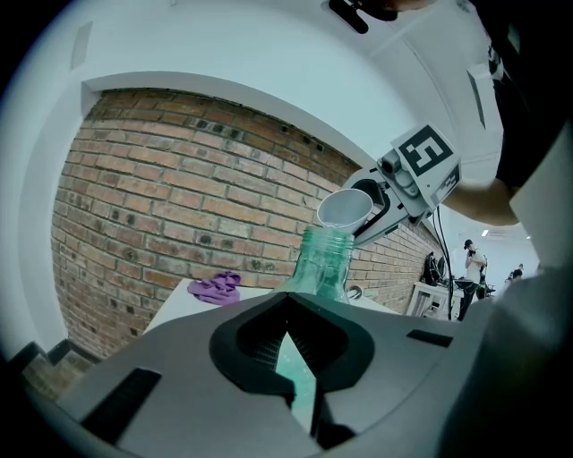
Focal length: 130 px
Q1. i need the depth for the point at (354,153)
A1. 55.2 centimeters

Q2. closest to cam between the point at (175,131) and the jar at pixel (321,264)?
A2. The jar at pixel (321,264)

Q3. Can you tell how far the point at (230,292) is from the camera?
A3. 35.7 centimeters

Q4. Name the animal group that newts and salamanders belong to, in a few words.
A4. Amphibians

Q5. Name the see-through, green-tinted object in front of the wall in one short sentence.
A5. It is a glass bottle or jar.

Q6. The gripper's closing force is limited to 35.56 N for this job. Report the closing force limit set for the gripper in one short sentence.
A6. The gripper's closing force is limited to 35.56 N.

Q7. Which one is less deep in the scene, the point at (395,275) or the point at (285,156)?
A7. The point at (285,156)

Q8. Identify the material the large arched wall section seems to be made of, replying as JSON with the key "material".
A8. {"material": "brick"}

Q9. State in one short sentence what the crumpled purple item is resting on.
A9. The crumpled purple item is on a white table.

